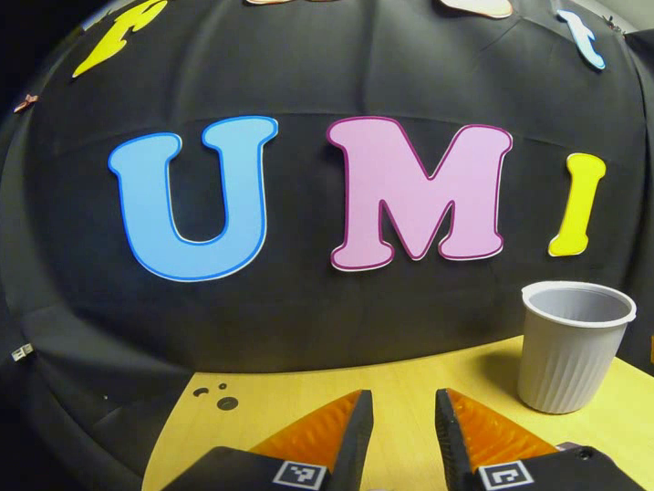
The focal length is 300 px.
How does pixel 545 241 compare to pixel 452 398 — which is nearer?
pixel 452 398

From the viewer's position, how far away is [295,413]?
20.82 inches

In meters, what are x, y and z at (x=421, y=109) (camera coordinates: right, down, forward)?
(0.151, -0.275, 0.445)

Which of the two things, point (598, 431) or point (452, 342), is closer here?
point (598, 431)

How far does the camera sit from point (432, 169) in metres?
0.48

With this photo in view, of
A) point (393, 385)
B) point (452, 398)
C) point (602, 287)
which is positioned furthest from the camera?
point (393, 385)

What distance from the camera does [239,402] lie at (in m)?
0.57

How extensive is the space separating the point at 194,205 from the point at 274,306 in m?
0.27

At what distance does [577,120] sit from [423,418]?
788 millimetres

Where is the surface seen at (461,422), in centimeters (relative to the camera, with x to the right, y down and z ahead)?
(5.2, 8.5, 9.2)

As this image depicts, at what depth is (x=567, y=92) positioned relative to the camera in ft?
1.22

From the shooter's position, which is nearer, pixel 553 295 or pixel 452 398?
pixel 452 398

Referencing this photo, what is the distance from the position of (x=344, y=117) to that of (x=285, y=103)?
0.11 metres

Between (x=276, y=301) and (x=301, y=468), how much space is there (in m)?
0.53

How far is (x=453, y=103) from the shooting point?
1.431ft

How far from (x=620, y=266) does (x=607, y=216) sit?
0.20 metres

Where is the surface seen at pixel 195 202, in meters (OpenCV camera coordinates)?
(-0.243, -0.089, 0.491)

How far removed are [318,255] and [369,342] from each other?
0.878ft

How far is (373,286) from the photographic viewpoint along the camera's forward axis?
578mm

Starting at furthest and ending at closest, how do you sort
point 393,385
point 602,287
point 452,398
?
point 393,385
point 602,287
point 452,398

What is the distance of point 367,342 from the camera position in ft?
2.07

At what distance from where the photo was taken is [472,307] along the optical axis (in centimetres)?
60.0

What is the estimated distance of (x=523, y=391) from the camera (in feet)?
1.31
